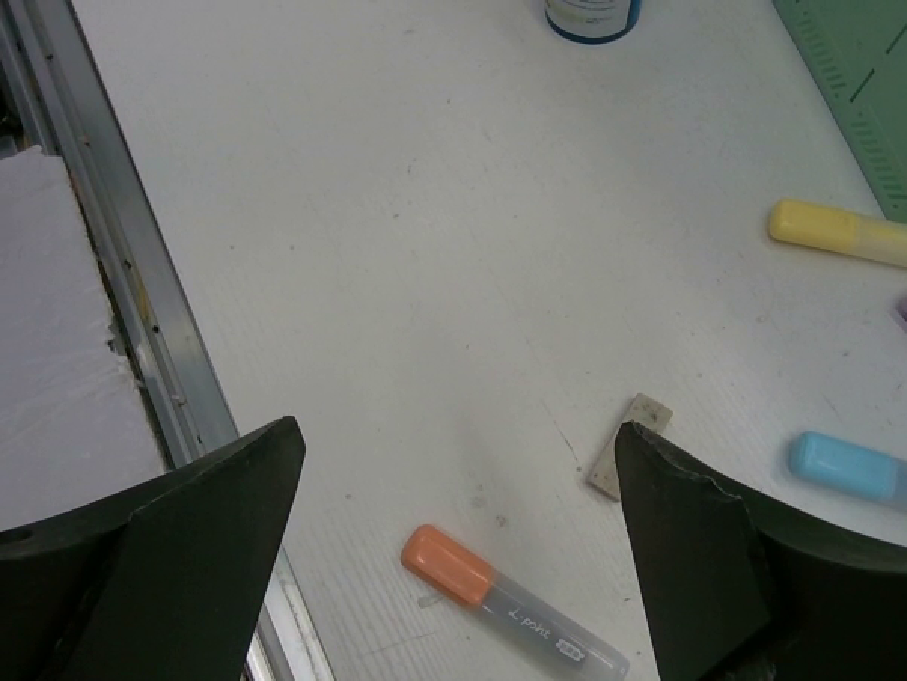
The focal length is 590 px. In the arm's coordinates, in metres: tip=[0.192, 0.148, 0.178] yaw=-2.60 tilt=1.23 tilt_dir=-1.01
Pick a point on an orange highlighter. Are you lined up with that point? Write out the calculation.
Orange highlighter: at (513, 610)
Where the gripper would land if lowered straight down: (483, 510)
Offset right in the image: about 0.015 m
Offset up in the image: about -0.047 m
Image right, in the arm's axes = (cos(yaw), sin(yaw)) = (cos(-2.60), sin(-2.60)) = (-0.857, -0.516)
Image up, in the arm's axes = (-sin(yaw), cos(yaw)) = (0.516, -0.857)
Move = offset right * image right + offset up * image up = 0.015 * (-0.857, -0.516) + (-0.047) * (0.516, -0.857) = (-0.037, 0.033) m
Target = tip + move = (0.192, 0.148) + (-0.037, 0.033) = (0.155, 0.181) m
Length of the move = sqrt((-0.037)^2 + 0.033^2) = 0.050 m
Lined up (within 0.02 m)? 0.050 >= 0.02, so no
